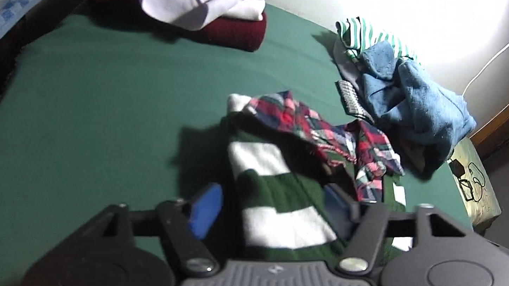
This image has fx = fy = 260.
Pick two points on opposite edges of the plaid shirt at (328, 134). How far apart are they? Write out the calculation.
True size ≈ 14.4 cm
Edge pixels: (276, 93), (382, 176)
Size in pixels = √((382 - 276)² + (176 - 93)²) = 135 px
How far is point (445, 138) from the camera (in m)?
0.379
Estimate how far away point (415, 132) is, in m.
0.399
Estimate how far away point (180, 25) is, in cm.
31.9
